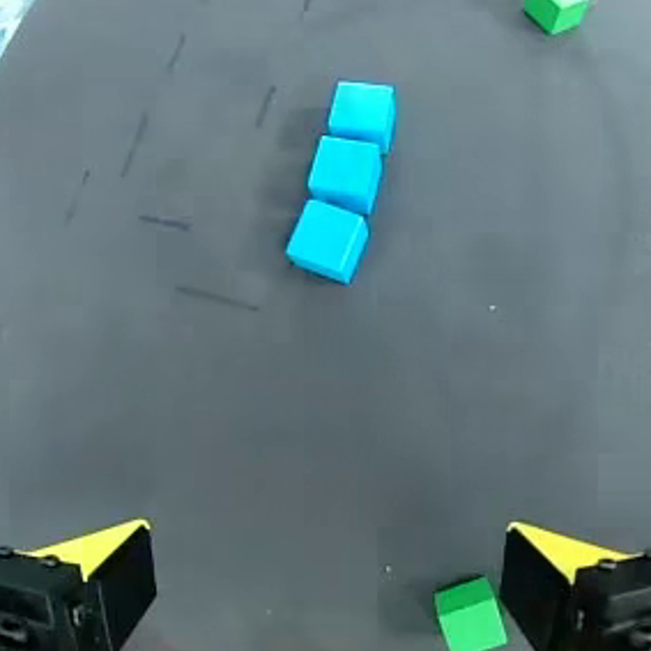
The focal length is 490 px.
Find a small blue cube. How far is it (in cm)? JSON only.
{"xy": [327, 244], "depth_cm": 23.1}
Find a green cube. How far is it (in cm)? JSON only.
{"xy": [557, 3], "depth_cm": 21.5}
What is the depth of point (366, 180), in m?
0.229
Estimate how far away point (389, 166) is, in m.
0.257
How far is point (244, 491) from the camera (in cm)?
25.9
